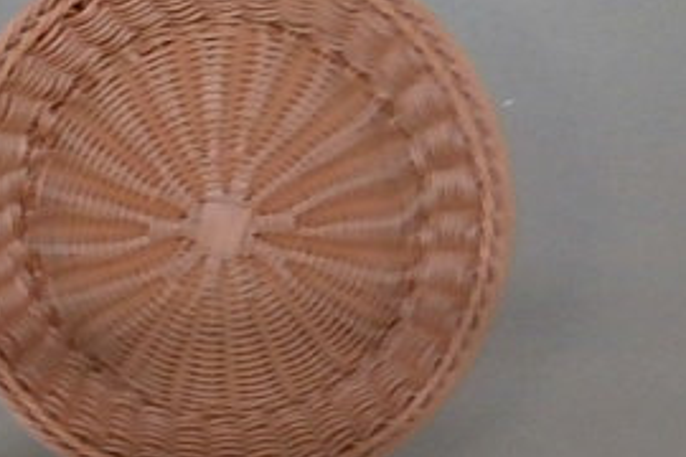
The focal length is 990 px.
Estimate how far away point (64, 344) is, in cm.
55.7
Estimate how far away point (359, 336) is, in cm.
54.8
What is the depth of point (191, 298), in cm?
55.3
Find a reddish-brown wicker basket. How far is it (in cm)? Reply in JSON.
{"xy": [227, 189], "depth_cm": 54.1}
